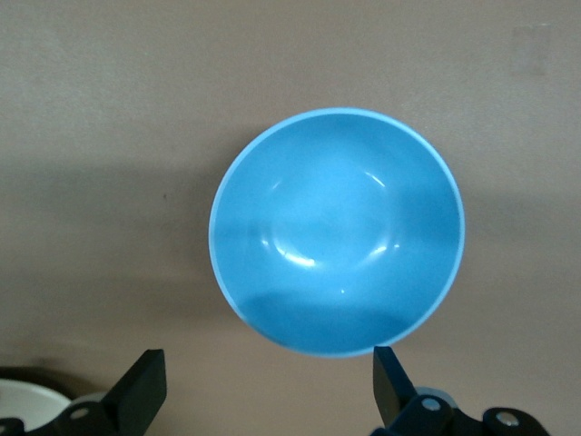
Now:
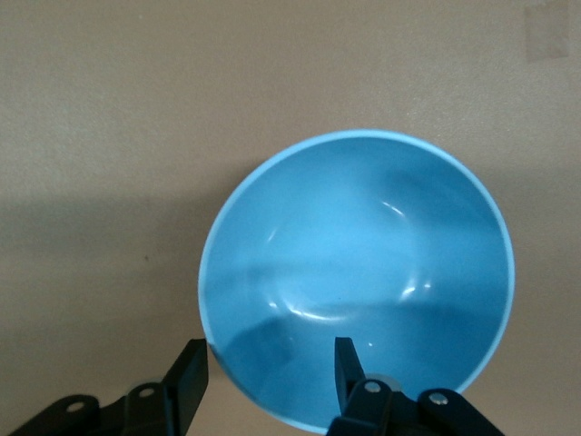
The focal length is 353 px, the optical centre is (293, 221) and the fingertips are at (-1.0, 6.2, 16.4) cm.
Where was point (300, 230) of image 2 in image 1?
[298, 188]
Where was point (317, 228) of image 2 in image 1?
[312, 188]
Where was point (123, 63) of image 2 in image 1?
[168, 27]
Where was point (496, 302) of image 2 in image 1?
[445, 269]
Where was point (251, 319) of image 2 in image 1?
[251, 263]
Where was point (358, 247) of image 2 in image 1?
[343, 209]
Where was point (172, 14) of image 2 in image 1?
out of view
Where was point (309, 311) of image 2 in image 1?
[296, 259]
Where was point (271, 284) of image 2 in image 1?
[268, 233]
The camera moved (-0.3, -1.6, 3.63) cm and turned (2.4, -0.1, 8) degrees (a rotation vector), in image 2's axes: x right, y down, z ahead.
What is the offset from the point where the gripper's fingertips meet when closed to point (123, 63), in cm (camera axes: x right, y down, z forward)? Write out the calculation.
Same point in image 1: (168, 27)
Lens distortion: small
Without the rotation = (168, 27) rotated by (-2.4, 0.1, -8) degrees = (147, 65)
Disparity in x = 147 - 123 = 24 px
Pixels from centre = 147 - 293 = -146 px
Depth = (focal length · move right - pixels from centre · move ahead) / disparity = (353 · (-0.3) - (-146) · 3.63) / 24 = (-105.9 - (-529.98)) / 24 = 424.08 / 24 = 17.7 cm
Right of the camera ≈ -8.6 cm
Down from the camera ≈ -8.1 cm
From the fingertips = (right, down, depth) - fingertips = (-8.6, -8.1, 17.7) - (-1.0, 6.2, 16.4) = (-7.6, -14.3, 1.3) cm
Would the fingertips close on that exact spot? no
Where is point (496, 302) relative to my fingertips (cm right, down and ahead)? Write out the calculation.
Same point in image 1: (445, 269)
Lens distortion: small
Without the rotation = (445, 269) rotated by (-2.4, 0.1, -8) degrees = (453, 262)
Disparity in x = 453 - 496 = -43 px
Pixels from centre = 453 - 293 = 160 px
Depth = (focal length · move right - pixels from centre · move ahead) / disparity = (353 · (-0.3) - 160 · 3.63) / (-43) = (-105.9 - 580.8) / (-43) = -686.7 / (-43) = 16.0 cm
Right of the camera = (x - centre x) · depth / focal length = (496 - 293) · 16.0 / 353 = 9.2 cm
Down from the camera = (y - centre y) · depth / focal length = (302 - 221) · 16.0 / 353 = 3.7 cm
From the fingertips = (right, down, depth) - fingertips = (9.2, 3.7, 16.0) - (-1.0, 6.2, 16.4) = (10.2, -2.5, -0.4) cm
Would the fingertips close on that exact spot? no
